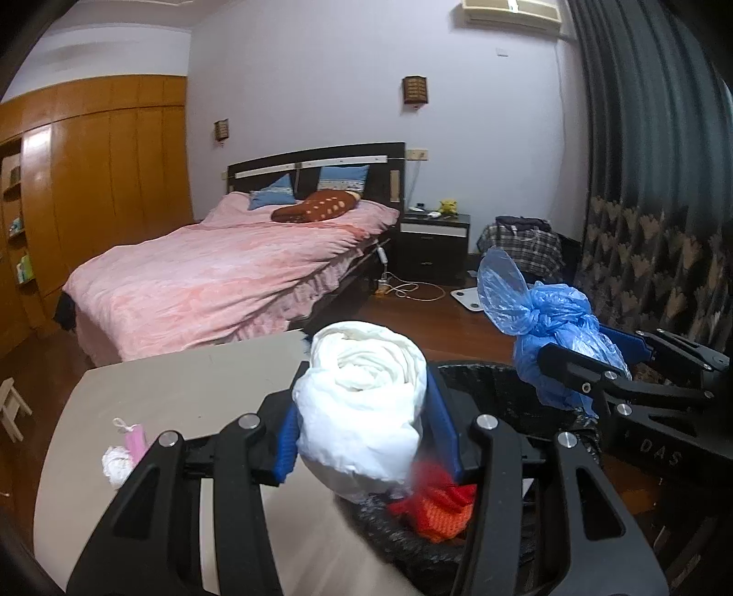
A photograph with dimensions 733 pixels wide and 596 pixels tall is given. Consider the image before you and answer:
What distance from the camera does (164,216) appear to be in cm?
273.2

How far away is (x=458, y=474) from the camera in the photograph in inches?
2.50

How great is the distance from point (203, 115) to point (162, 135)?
58.5 cm

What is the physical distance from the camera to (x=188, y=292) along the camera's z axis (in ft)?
2.413

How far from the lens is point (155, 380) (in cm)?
41.5

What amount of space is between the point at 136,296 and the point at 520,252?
215.1 centimetres

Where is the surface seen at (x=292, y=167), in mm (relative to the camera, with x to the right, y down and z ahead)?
(-712, -1247, 2363)

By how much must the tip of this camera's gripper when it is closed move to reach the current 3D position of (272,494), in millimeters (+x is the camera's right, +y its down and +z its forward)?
(-110, 188, 125)

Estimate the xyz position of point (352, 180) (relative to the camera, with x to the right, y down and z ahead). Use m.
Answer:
(-0.127, -0.941, 2.072)

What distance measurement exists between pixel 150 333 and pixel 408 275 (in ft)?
5.719

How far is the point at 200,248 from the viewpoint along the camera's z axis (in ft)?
4.185

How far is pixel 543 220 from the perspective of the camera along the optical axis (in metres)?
1.768

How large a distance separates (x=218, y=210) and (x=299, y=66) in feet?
5.333

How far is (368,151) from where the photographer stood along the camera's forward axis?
2.106 metres

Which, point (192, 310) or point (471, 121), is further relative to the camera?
point (471, 121)

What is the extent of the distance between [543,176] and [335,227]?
1643 mm

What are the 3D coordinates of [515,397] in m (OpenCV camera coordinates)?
(0.240, 0.158, 0.398)

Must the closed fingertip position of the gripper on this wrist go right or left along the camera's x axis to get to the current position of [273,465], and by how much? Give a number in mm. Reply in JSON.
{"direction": "left", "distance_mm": 25}

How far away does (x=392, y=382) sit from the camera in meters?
0.103

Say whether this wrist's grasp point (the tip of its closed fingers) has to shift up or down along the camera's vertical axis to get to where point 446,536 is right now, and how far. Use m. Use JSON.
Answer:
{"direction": "down", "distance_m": 0.285}

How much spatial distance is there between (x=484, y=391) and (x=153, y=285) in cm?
94.6

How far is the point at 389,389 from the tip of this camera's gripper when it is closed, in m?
0.035

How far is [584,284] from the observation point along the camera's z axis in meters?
1.579

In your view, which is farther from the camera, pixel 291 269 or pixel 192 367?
pixel 291 269

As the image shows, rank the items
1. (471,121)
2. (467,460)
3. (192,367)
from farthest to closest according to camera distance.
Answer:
(471,121), (192,367), (467,460)

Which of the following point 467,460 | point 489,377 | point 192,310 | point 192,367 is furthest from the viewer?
point 192,310
